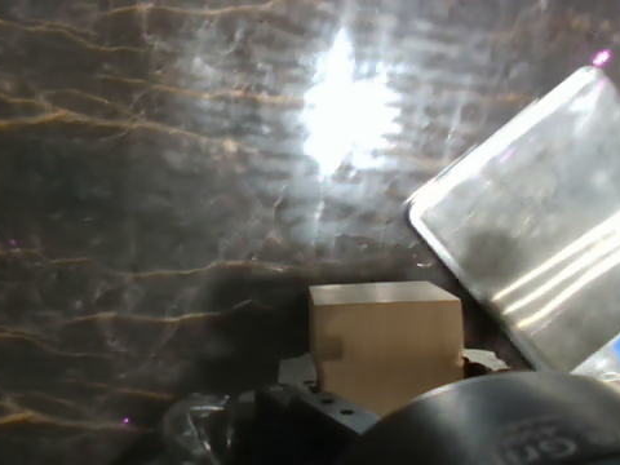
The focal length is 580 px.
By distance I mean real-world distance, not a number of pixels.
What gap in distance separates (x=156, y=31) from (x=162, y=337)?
14.6 centimetres

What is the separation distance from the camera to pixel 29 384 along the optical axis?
280 mm

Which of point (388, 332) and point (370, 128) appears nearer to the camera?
point (388, 332)

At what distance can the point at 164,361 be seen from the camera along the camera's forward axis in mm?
281

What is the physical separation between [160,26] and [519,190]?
18.4 cm

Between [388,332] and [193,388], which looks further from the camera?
[193,388]

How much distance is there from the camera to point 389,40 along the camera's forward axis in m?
0.28

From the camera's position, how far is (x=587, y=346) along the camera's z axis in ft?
0.90

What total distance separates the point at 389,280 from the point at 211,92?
0.404 ft

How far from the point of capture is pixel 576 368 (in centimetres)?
27.5

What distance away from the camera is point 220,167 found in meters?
0.28

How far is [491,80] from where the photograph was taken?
0.910 feet

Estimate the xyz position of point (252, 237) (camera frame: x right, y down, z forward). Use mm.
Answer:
(-28, 2, 279)

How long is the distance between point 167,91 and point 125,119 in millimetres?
24

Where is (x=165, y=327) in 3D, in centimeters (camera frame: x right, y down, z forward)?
(-7.0, 4.6, 28.0)

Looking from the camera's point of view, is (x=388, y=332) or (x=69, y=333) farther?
(x=69, y=333)

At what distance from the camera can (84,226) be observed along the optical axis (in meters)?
0.28

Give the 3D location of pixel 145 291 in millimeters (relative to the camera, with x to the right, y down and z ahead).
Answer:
(-80, 28, 279)

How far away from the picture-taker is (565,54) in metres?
0.28

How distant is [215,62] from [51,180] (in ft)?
0.32

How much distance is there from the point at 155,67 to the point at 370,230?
0.13 metres
